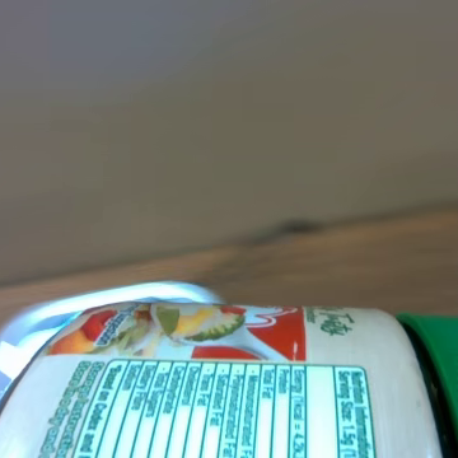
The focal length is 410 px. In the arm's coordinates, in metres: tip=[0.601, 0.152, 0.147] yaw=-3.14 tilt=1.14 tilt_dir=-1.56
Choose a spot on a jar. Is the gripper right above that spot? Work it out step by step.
Jar: at (242, 389)
Spot straight below the gripper: below the picture
Error right in the picture ~ -0.006 m
Error up in the picture ~ -0.015 m (as if seen from straight overhead; perspective puts the point's pixel above the landing spot)
Picture right, in the arm's axes = (cos(yaw), sin(yaw)) = (cos(-3.14), sin(-3.14)) = (-1.000, -0.002)
Picture up, in the arm's axes = (-sin(yaw), cos(yaw)) = (0.002, -1.000)
Move = error right * picture right + error up * picture up = -0.006 * (-1.000, -0.002) + (-0.015) * (0.002, -1.000) = (0.006, 0.015) m
Goal = tip + move = (0.601, 0.152) + (0.006, 0.015) = (0.607, 0.167) m
Distance to move = sqrt(0.006**2 + 0.015**2) = 0.016 m
Lined up (within 0.02 m)? 0.016 < 0.02, so yes
